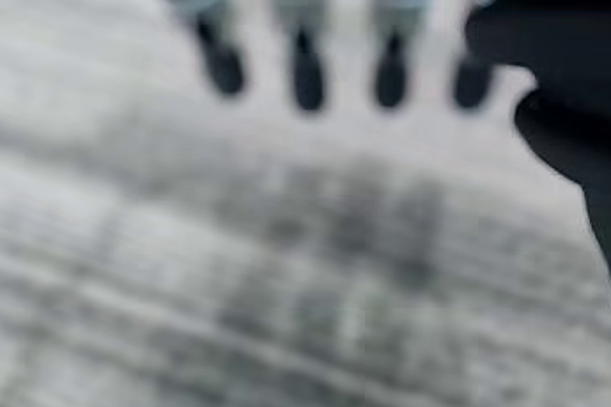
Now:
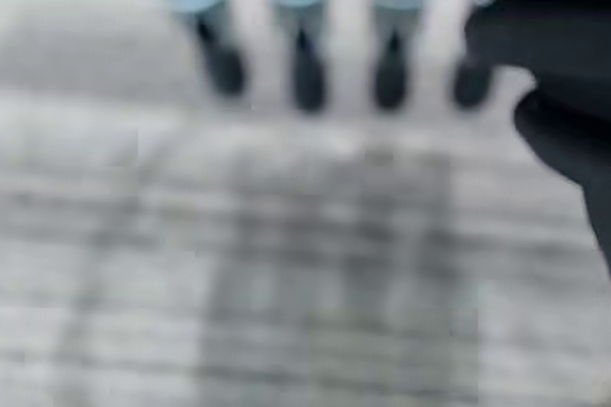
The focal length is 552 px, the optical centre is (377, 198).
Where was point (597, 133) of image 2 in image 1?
on the gripper
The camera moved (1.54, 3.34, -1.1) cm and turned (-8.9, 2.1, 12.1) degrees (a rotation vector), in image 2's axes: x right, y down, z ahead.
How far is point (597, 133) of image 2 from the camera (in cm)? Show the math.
Same point in image 1: it moves with the camera, so can't triangulate
Depth by eye ≈ 7.4 cm
